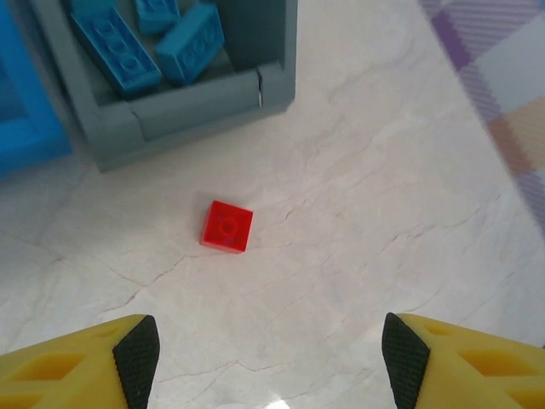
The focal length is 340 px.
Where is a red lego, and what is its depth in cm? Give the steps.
Pixel: (226, 227)
Endpoints: (221, 250), (232, 204)
Span in the image = sqrt((232 - 221)^2 + (250 - 204)^2) = 47 px
True span: about 3.4 cm
Depth = focal length * true span / span in the image = 340 * 3.4 / 47 = 24.6 cm
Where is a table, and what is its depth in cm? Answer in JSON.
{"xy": [384, 170], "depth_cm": 34.1}
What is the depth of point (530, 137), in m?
0.448
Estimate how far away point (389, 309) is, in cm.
30.3
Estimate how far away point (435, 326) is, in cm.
7.8
